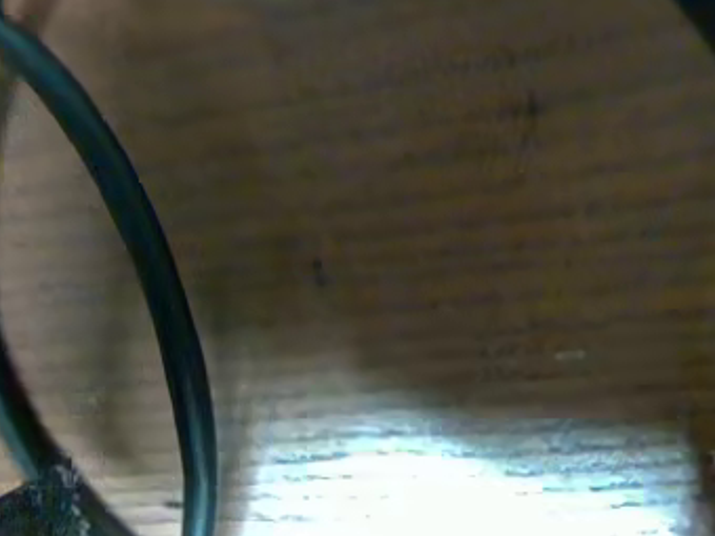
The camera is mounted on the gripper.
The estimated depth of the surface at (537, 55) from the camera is 9.3 centimetres.
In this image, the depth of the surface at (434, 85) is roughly 9.6 centimetres.
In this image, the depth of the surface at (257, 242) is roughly 10.6 centimetres.
